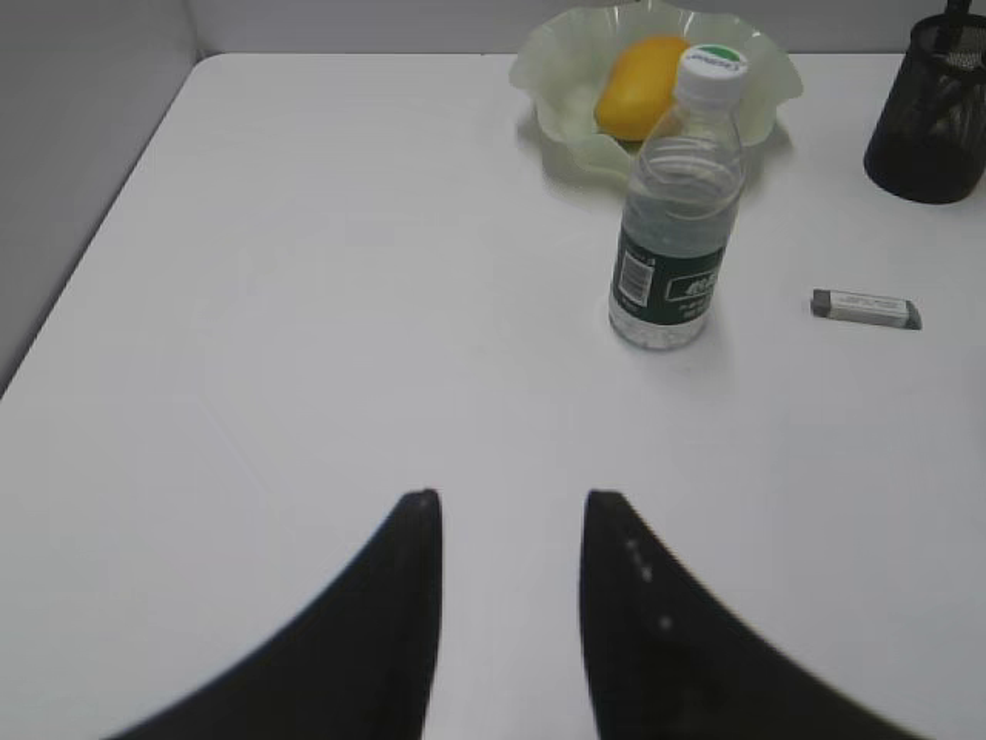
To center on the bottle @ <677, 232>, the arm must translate right.
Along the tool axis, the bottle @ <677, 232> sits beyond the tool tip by 11.2 inches.
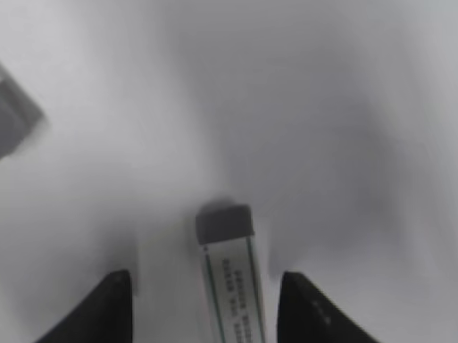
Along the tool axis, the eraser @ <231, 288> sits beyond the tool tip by 0.5 inches.
